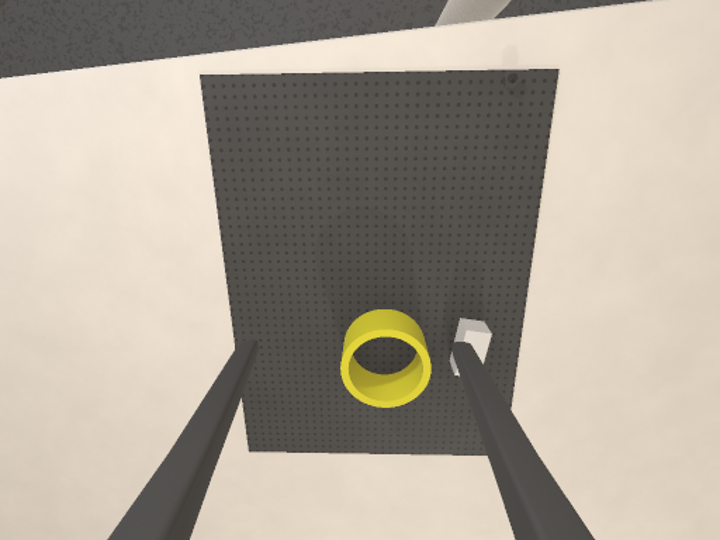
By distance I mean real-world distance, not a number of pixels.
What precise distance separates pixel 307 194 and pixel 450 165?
0.143 metres

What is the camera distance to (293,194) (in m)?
0.374

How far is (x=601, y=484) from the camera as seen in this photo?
0.480m

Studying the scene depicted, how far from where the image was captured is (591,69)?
0.332 metres

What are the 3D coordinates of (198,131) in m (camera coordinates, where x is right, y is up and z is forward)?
(-0.155, 0.133, 0.359)

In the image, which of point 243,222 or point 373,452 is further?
point 373,452

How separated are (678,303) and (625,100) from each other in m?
0.222

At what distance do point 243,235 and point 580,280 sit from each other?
35.7cm

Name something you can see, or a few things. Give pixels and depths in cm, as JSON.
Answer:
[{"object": "nut", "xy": [516, 79], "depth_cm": 33.1}, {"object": "block", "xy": [473, 335], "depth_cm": 38.4}]

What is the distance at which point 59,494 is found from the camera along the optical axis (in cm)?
51.6

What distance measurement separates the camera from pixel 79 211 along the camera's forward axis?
1.274 ft

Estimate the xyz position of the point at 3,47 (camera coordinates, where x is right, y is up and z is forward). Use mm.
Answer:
(-1083, 677, 1134)

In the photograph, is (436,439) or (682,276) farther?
(436,439)

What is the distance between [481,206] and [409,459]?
0.328 m

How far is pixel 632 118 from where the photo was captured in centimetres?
34.4

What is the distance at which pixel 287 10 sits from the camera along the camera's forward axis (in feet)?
3.545

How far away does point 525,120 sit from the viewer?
0.346 meters

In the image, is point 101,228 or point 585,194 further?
point 101,228
